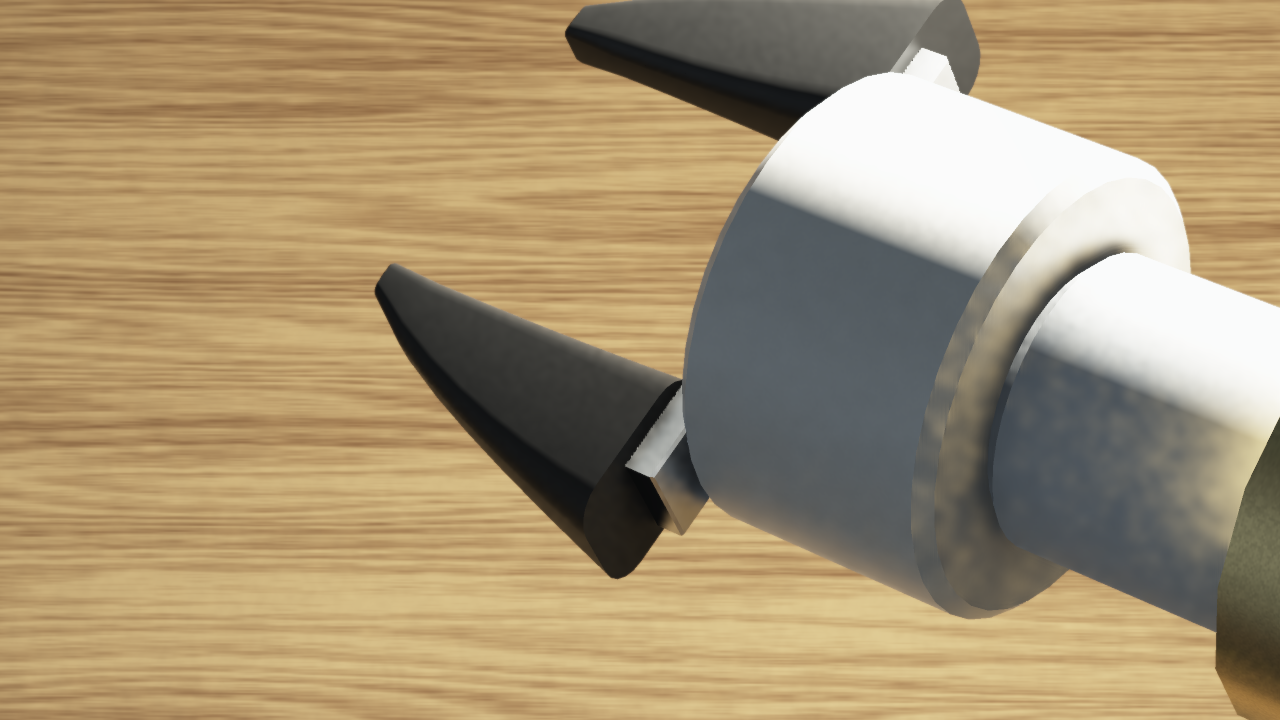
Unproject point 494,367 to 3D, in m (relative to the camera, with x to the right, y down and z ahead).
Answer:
(-0.024, 0.001, 0.723)

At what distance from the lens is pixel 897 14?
0.734 meters

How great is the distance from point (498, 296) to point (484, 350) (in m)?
0.484

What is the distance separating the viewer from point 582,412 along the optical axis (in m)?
0.708

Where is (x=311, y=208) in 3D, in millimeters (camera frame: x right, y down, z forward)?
(-93, -43, 1229)

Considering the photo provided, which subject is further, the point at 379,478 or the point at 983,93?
the point at 983,93

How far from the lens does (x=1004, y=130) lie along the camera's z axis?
68.9 cm

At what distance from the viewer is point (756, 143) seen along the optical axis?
124.0cm

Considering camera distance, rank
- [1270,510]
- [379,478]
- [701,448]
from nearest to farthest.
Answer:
[1270,510] → [701,448] → [379,478]

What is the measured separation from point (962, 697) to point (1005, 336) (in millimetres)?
467

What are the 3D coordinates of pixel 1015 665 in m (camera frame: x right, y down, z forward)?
(0.098, 0.080, 1.134)

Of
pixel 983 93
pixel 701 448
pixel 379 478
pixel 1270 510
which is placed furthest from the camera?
pixel 983 93

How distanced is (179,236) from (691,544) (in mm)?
179

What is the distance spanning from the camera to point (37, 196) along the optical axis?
1.234 meters

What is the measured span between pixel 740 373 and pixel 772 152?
3.6 centimetres

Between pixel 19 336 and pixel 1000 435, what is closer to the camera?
pixel 1000 435

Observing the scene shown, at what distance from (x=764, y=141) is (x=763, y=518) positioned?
1.791ft

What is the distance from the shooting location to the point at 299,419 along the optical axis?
1.186 m

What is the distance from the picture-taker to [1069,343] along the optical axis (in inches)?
26.35

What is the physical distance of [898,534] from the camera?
67.6 cm

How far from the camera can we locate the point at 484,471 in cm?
117.4

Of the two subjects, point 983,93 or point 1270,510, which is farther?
point 983,93

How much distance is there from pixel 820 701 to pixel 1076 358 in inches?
18.49
